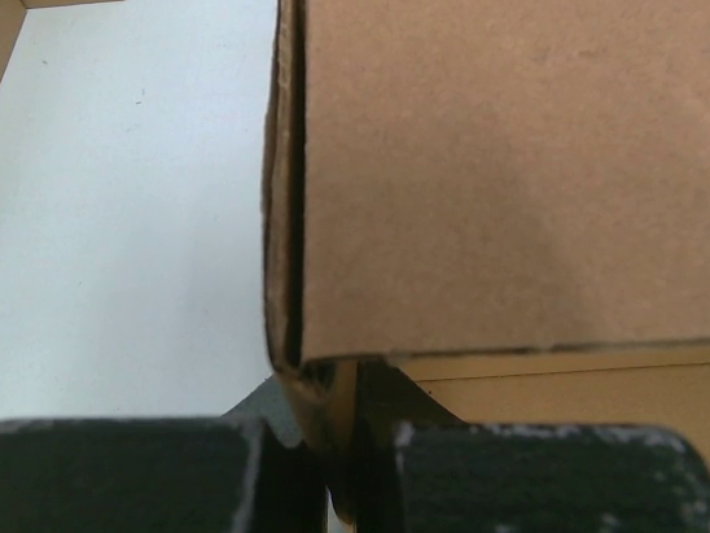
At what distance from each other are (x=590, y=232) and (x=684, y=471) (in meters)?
0.037

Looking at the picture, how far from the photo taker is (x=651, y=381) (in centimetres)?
21.8

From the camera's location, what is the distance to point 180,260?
0.815 feet

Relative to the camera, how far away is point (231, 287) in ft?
0.793

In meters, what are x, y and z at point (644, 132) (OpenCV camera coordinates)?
(0.040, -0.018, 0.070)

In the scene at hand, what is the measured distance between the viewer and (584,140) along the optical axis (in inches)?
2.74

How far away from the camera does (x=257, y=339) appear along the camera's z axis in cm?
23.0

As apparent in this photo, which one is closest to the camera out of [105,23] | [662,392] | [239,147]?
[662,392]

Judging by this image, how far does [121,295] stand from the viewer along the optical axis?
0.241m

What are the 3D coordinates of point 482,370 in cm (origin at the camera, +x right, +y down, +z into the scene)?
(5.5, 4.5, 21.9)

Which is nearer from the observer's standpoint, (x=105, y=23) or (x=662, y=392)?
(x=662, y=392)

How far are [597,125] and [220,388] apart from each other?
0.191 meters

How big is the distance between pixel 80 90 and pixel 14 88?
0.041 m

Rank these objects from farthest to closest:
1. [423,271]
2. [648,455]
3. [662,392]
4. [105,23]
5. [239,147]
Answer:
[105,23], [239,147], [662,392], [423,271], [648,455]

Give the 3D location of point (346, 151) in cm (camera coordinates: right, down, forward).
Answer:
(-0.1, -1.6, 6.9)

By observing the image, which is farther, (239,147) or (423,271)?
(239,147)

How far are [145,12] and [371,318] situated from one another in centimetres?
34.3

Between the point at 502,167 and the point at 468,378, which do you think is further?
the point at 468,378

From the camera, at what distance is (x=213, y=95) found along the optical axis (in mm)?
293

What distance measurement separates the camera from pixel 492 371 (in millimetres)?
219

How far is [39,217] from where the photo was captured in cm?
26.0

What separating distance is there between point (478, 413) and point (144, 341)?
152 millimetres

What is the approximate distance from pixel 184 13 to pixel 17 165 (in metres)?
0.140
